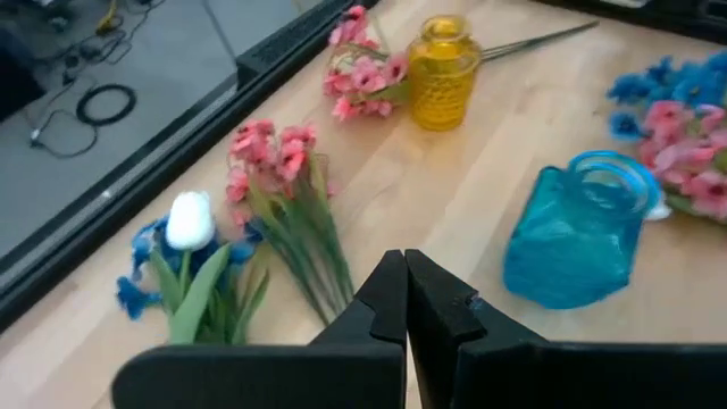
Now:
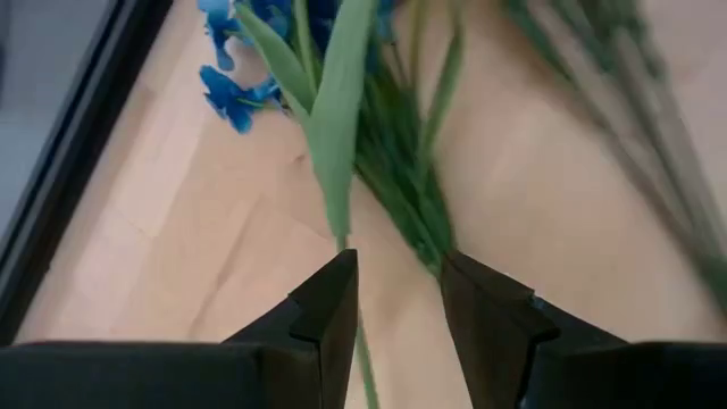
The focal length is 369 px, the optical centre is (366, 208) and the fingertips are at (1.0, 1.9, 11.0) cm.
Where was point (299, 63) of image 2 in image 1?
[177, 284]
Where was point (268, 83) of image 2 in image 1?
[159, 291]
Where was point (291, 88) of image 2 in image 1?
[168, 298]
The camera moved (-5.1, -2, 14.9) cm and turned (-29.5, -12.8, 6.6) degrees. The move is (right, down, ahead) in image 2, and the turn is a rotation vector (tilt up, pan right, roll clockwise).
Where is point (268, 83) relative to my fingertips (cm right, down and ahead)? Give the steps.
Match in image 1: (159, 291)
Lens distortion: small, but the parallax is too slight for a reliable depth
Estimated depth ≈ 18.8 cm
Right of the camera = (x - centre x) × depth / focal length = (268 - 366) × 18.8 / 369 = -5.0 cm
Down from the camera = (y - centre y) × depth / focal length = (83 - 208) × 18.8 / 369 = -6.4 cm
Offset = (right, down, depth) - fingertips = (-5.0, -6.4, 18.8) - (1.0, 1.9, 11.0) = (-6.0, -8.3, 7.8) cm
Is that point where the fingertips would close? no
